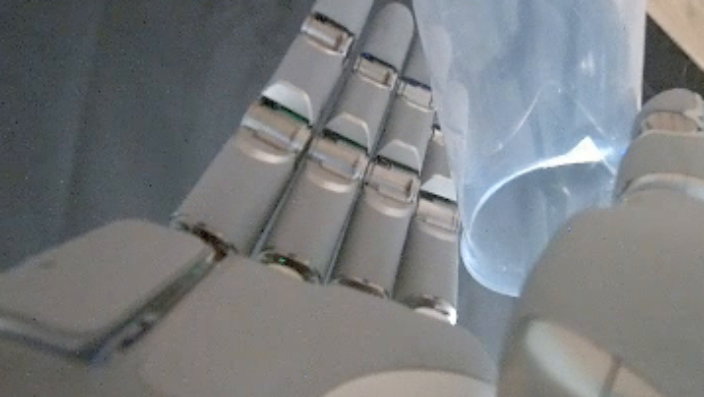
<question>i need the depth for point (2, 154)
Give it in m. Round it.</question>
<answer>About 0.49 metres.</answer>
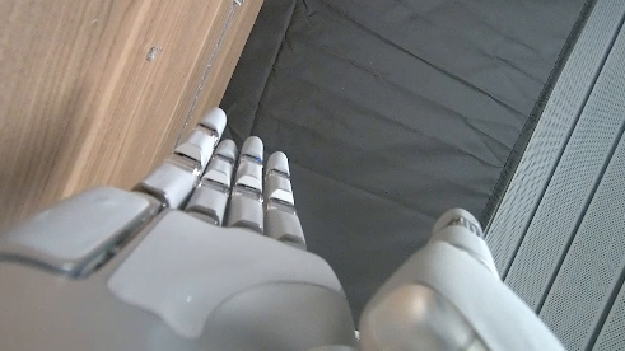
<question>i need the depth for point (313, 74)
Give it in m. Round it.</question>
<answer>About 0.75 metres.</answer>
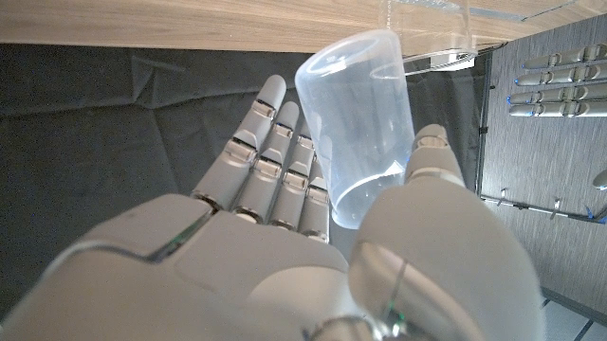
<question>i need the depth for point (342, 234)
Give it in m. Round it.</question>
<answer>About 0.73 metres.</answer>
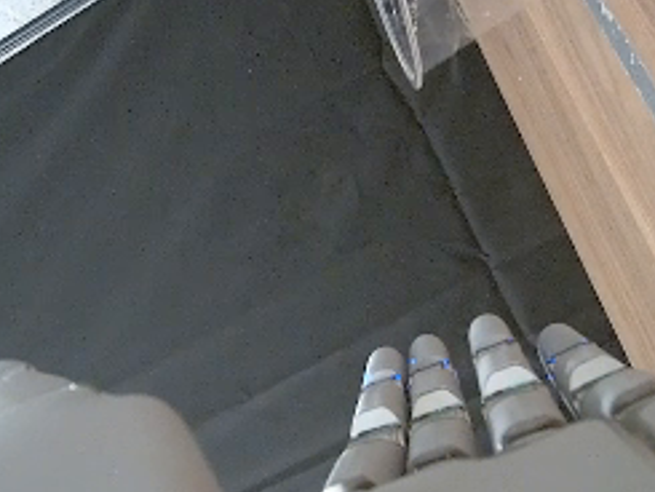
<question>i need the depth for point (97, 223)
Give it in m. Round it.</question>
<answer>About 0.79 metres.</answer>
